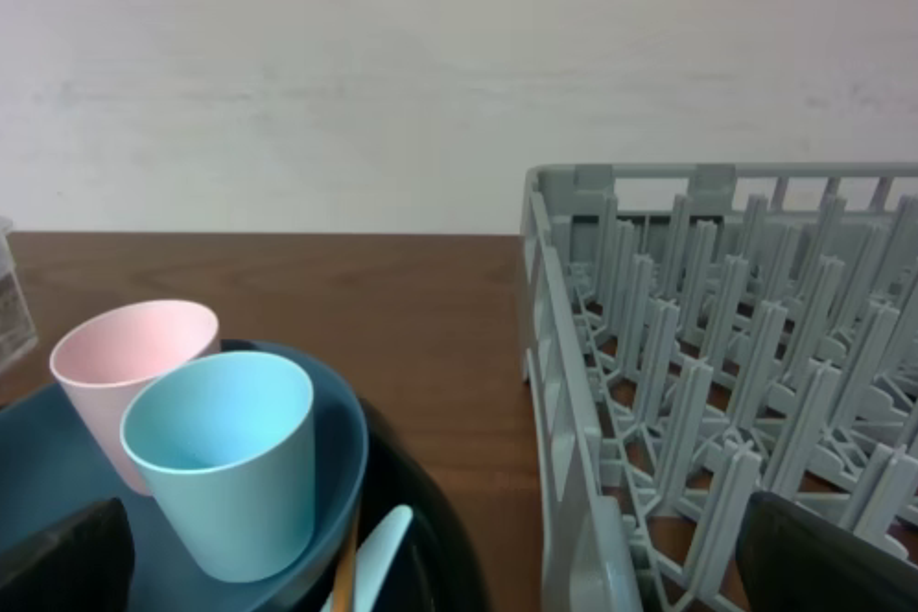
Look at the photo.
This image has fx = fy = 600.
Q1. Direction check: does moving the chopstick seen at (343, 574) to the dark blue plate seen at (24, 470) mean going left or right in the image?
a. right b. left
A1. b.

Q2. If the gripper wants to line up with the dishwasher rack seen at (775, 310), which way should it move laterally?
a. left b. right
A2. b.

Q3. For avoiding the pinkish cup seen at (142, 338), which lateral direction is correct for the gripper?
a. left b. right
A3. b.

Q4. To reach the chopstick seen at (343, 574), which vertical direction in the picture must the dark blue plate seen at (24, 470) travel?
a. up b. down
A4. b.

Q5. Where is the pinkish cup seen at (142, 338) vertically in the frame compared to the dark blue plate seen at (24, 470), up or down?
a. down b. up
A5. b.

